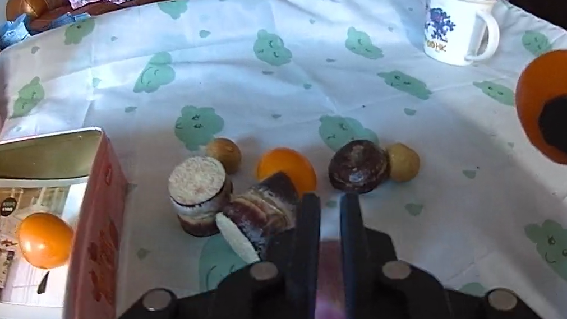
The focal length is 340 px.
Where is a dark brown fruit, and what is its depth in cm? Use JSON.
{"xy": [360, 165], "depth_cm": 22.3}
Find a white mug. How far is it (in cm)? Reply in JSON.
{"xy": [460, 10], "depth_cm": 38.5}
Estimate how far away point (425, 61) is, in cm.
43.2
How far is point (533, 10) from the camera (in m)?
1.579
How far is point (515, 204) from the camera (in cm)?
22.2
